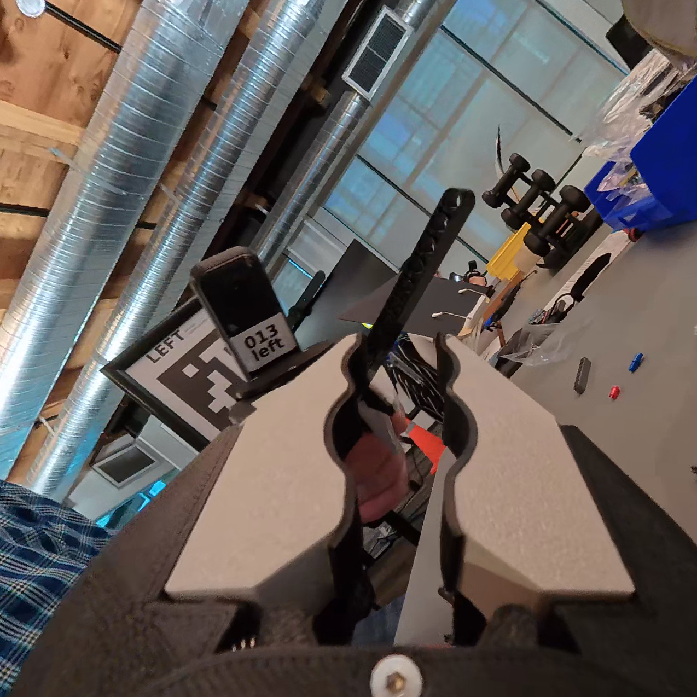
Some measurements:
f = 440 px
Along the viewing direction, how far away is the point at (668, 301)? Around 35.4 cm
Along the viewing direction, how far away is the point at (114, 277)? Around 432.9 cm
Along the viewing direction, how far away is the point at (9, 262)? Around 354.5 cm
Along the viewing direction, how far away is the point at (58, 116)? Around 311.2 cm
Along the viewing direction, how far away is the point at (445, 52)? Around 479.1 cm
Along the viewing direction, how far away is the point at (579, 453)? Around 8.0 cm
